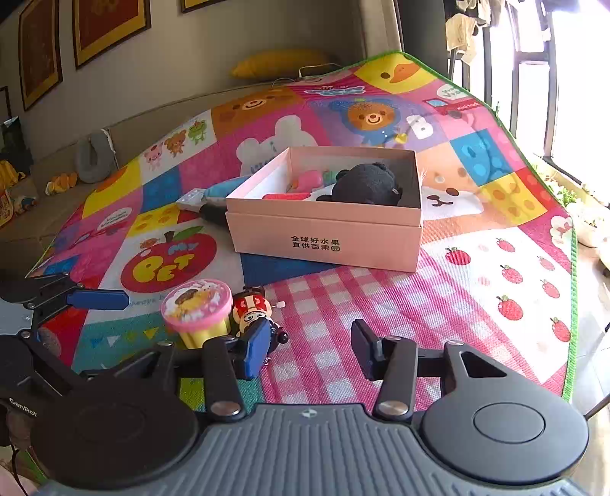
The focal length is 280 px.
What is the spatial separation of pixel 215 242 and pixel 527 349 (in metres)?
0.35

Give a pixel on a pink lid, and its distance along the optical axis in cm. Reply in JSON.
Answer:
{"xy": [196, 309], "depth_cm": 18.6}

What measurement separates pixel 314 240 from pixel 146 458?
0.25 m

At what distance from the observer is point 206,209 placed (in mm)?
378

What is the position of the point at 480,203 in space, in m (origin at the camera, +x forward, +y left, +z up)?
(0.380, -0.267, 0.082)

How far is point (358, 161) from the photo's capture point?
1.294 ft

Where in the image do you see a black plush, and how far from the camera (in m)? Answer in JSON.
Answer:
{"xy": [366, 183], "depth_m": 0.291}

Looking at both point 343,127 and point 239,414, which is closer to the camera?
point 239,414

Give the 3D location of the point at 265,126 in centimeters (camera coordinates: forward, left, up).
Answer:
(49.0, 8.0, 24.4)

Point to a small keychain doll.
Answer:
[252, 309]

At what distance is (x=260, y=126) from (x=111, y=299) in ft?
1.35

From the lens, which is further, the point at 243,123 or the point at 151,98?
the point at 151,98

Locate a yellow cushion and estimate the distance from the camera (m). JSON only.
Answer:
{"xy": [278, 61], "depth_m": 0.911}

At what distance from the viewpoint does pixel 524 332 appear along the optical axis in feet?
0.61

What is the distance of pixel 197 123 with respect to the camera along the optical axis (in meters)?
0.54

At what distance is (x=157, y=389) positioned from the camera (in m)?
0.06

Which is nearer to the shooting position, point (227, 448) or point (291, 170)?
point (227, 448)

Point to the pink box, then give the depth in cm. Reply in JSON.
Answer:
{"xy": [324, 229], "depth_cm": 26.5}

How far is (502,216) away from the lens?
14.00 inches

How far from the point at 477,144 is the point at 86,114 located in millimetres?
2102

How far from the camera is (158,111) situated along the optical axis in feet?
3.61

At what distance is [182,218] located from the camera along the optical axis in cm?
42.1
